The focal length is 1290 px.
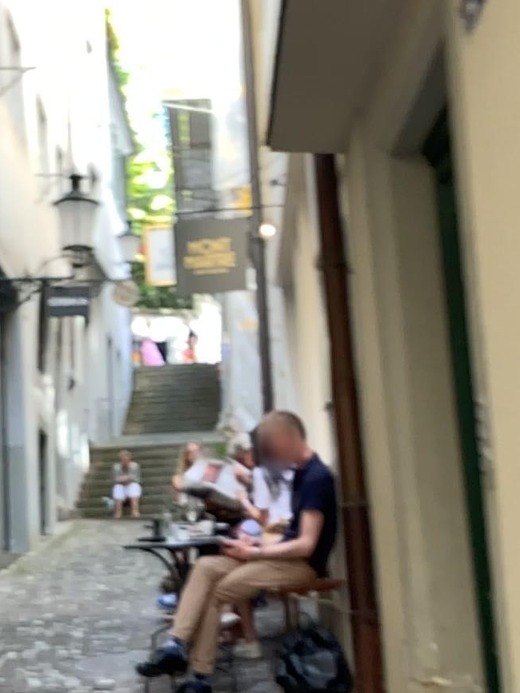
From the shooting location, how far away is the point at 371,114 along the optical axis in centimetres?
415

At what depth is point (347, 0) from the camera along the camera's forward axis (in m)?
3.38

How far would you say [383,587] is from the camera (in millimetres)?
3928

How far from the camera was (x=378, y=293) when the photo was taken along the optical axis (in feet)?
13.2

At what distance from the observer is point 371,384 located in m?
4.02

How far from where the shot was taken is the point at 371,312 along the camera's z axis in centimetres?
404

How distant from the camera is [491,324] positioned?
2493 mm

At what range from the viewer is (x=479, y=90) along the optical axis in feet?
8.28
